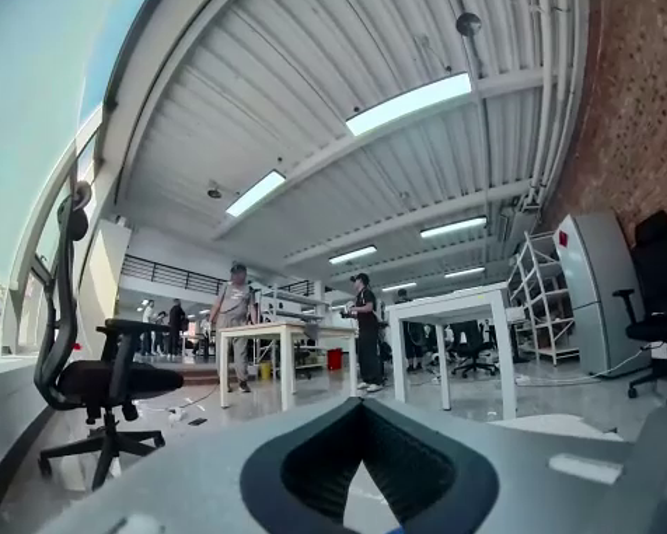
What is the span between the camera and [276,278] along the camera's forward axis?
17.904ft

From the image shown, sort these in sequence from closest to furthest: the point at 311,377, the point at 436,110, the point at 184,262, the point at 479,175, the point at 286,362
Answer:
the point at 286,362 → the point at 436,110 → the point at 479,175 → the point at 311,377 → the point at 184,262

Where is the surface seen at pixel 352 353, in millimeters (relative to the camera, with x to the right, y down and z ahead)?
(177, 857, 1973)

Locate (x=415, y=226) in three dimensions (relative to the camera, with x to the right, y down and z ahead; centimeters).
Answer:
(158.4, -82.5, 396.9)

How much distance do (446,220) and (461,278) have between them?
7.017 ft

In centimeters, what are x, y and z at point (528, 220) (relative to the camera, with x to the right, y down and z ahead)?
(353.3, -97.5, 297.5)

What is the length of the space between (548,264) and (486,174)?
1.548 meters

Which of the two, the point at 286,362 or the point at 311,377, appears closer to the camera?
the point at 286,362

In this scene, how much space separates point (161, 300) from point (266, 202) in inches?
133.05

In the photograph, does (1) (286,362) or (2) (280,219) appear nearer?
(1) (286,362)

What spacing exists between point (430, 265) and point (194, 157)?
204.90 inches

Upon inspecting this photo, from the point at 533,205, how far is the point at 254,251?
5.542m

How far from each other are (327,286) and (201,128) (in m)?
4.344

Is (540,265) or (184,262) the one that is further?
(184,262)

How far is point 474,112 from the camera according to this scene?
5.890 ft

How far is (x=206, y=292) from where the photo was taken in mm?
4503

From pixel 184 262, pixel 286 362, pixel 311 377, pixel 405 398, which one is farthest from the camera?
pixel 184 262

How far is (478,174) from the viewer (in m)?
2.632

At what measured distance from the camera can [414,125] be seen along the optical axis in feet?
6.858

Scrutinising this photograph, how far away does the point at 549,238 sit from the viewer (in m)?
2.236

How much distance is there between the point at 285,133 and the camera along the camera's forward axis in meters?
2.267

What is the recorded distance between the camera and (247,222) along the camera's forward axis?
3853mm

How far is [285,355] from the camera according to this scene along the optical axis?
4.286 ft
